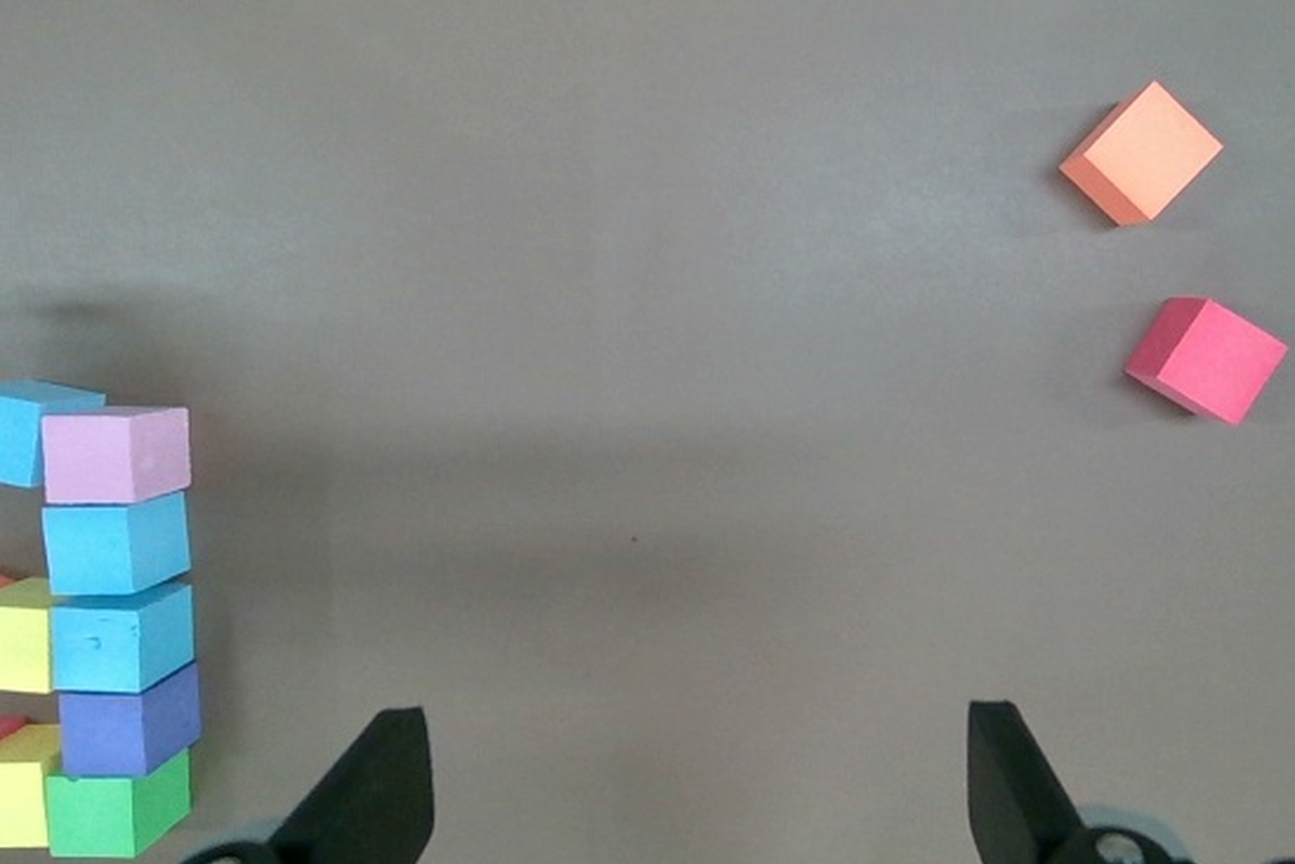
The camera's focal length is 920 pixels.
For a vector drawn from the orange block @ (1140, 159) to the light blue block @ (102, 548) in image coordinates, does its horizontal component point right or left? left
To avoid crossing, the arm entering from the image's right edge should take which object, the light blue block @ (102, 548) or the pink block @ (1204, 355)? the pink block
